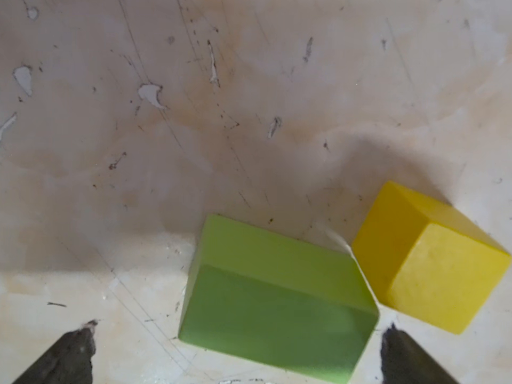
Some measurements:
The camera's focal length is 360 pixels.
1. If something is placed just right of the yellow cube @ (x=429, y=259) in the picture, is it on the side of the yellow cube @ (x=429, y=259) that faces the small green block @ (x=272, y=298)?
no
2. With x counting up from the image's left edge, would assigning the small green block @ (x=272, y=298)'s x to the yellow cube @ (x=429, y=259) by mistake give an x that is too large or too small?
too small
